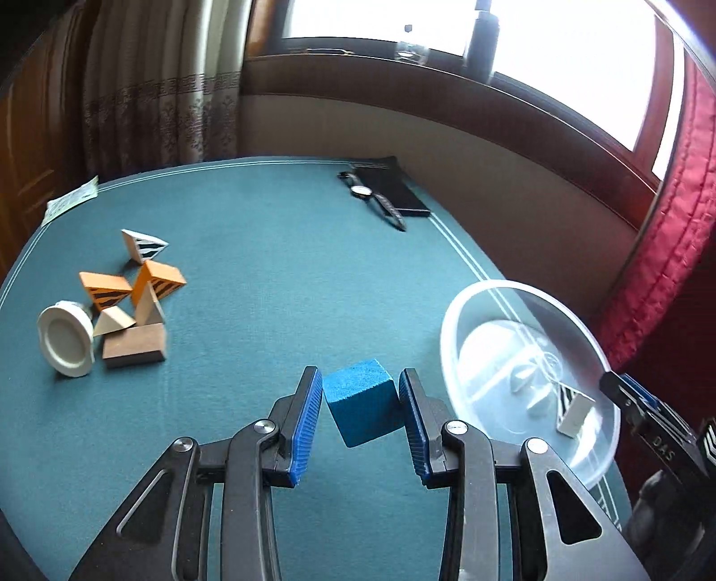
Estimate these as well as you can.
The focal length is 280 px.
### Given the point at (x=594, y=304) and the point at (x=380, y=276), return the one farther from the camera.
the point at (x=594, y=304)

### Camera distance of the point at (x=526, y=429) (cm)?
~18.8 centimeters

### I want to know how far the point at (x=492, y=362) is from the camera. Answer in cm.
~23.3 centimeters

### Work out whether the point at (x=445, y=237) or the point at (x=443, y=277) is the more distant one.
the point at (x=445, y=237)

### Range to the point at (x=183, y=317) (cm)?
~20.5 centimeters

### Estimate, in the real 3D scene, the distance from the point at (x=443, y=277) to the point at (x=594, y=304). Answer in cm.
~53.9 centimeters

